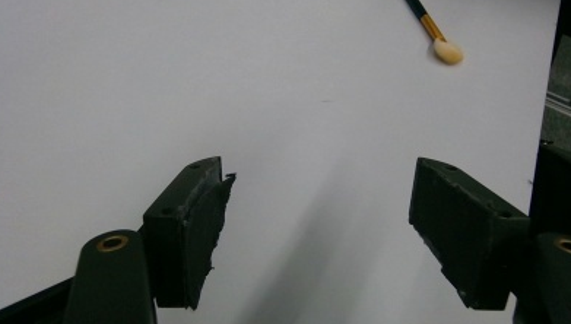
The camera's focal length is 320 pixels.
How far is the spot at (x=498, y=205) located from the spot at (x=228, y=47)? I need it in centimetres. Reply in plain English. The segment joining the spot at (x=498, y=205) and the spot at (x=228, y=47) has a length of 20.7cm.
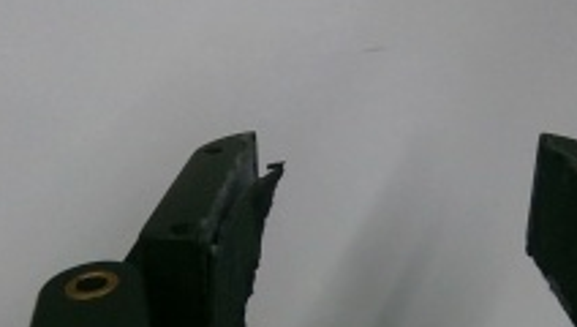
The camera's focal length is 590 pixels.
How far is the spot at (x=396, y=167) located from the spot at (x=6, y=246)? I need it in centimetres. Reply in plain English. The segment joining the spot at (x=396, y=167) and the spot at (x=6, y=246) has a length of 11.5cm.
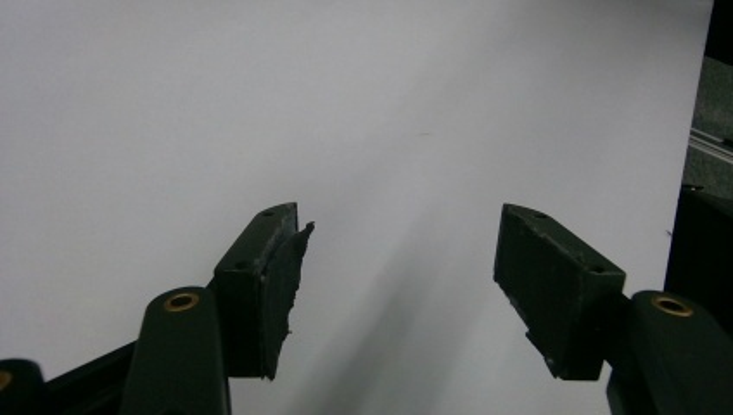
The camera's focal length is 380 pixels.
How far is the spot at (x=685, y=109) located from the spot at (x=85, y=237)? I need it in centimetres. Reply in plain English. The segment joining the spot at (x=685, y=109) and the spot at (x=85, y=237) has a length of 35.3cm.
